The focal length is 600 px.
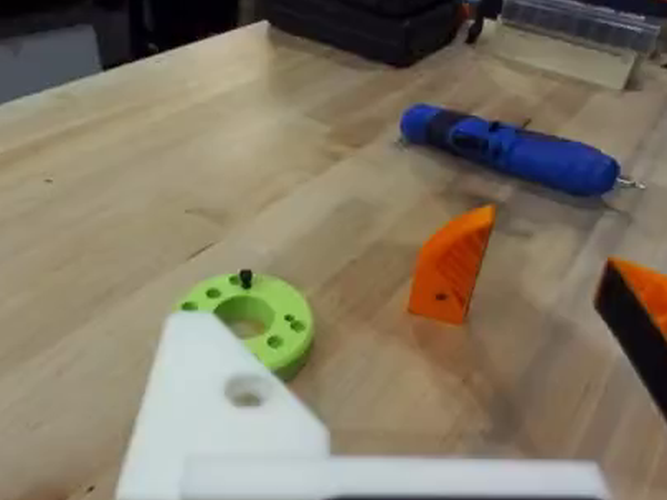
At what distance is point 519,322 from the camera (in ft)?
1.390

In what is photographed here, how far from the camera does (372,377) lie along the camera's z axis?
14.65 inches

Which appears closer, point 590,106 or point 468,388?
point 468,388

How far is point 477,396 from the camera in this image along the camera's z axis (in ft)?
1.208

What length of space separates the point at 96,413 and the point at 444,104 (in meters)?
0.525

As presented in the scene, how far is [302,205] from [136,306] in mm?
172

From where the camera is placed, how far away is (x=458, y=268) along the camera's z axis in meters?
0.387

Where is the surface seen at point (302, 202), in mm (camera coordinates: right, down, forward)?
(-26, -41, 518)

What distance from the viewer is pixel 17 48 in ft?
4.735

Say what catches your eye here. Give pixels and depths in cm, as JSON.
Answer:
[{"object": "small dark screw", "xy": [243, 279], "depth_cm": 39.0}, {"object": "wedge", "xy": [451, 266], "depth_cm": 38.7}, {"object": "bare white holder", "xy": [222, 423], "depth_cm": 10.2}]

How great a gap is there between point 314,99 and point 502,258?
0.314m

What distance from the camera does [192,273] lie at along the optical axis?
0.433 m

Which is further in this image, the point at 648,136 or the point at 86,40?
the point at 86,40

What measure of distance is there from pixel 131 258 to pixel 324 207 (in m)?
0.165

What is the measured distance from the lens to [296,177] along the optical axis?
54.8cm

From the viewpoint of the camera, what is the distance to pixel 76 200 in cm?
48.9

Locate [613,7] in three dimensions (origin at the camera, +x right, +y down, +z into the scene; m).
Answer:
(0.356, -0.309, 0.769)

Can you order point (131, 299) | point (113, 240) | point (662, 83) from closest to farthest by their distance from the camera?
point (131, 299) < point (113, 240) < point (662, 83)
